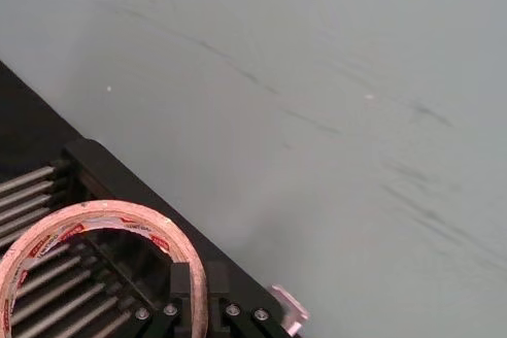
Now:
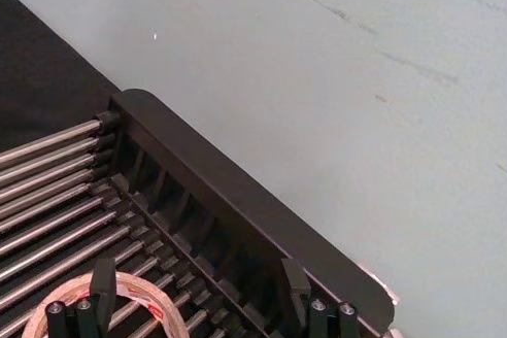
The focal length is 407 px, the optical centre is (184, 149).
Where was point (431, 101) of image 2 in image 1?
[321, 148]
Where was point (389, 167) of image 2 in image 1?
[296, 201]
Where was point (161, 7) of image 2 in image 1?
[114, 65]
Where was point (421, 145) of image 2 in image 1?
[318, 183]
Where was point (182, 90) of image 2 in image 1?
[134, 135]
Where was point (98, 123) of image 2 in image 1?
[52, 169]
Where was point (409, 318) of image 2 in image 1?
[324, 331]
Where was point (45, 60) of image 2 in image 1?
[14, 108]
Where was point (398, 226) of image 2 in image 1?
[308, 250]
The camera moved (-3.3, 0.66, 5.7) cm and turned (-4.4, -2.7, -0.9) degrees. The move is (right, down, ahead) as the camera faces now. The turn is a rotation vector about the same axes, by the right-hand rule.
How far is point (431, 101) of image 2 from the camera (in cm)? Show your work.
Match in image 1: (321, 148)
Lens distortion: small
Without the rotation = (321, 148) rotated by (4.4, 2.7, 0.9) degrees = (343, 119)
Disparity in x = 343 − 431 = -88 px
Pixels from centre = 343 − 184 = 159 px
Depth = (focal length × move right − pixels from centre × move ahead) ÷ disparity = (407 × (-3.3) − 159 × 5.7) ÷ (-88) = (-1343.1 − 906.3) ÷ (-88) = -2249.4 ÷ (-88) = 25.6 cm
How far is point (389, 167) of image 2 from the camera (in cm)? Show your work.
Match in image 1: (296, 201)
Lens distortion: small
Without the rotation = (296, 201) rotated by (4.4, 2.7, 0.9) degrees = (315, 172)
Disparity in x = 315 − 389 = -74 px
Pixels from centre = 315 − 184 = 131 px
Depth = (focal length × move right − pixels from centre × move ahead) ÷ disparity = (407 × (-3.3) − 131 × 5.7) ÷ (-74) = (-1343.1 − 746.7) ÷ (-74) = -2089.8 ÷ (-74) = 28.2 cm
